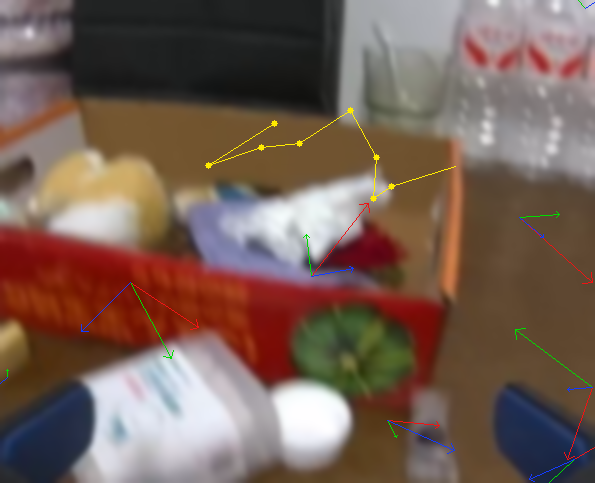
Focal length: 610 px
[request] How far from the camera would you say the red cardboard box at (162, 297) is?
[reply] About 29.3 cm
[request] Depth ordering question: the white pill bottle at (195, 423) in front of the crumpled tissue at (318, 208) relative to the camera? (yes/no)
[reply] Yes
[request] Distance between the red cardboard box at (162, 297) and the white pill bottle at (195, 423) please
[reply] About 8.1 cm
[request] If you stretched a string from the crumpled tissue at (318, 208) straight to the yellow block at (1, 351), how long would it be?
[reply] About 20.0 cm
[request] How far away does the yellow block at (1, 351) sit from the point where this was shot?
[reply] About 29.5 cm
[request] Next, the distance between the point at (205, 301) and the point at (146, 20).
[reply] About 35.8 cm
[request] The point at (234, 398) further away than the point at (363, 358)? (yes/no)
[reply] No
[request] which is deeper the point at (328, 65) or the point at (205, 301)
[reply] The point at (328, 65)
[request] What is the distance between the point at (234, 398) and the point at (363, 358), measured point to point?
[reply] About 6.9 cm
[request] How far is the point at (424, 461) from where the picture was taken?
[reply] About 26.4 cm
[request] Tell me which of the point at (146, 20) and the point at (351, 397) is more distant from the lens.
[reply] The point at (146, 20)
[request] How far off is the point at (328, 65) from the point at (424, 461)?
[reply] About 36.9 cm
